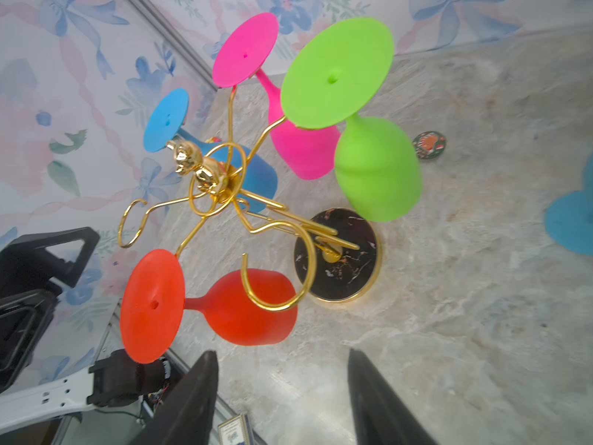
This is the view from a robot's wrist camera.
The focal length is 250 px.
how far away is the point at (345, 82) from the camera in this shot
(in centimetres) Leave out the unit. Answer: 16.1
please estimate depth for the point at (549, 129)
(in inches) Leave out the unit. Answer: 14.4
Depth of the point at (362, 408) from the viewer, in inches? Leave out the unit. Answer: 3.2
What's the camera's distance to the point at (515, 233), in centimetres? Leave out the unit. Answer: 34.7
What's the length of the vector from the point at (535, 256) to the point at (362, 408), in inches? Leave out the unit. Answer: 14.9
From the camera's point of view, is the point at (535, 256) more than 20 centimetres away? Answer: yes
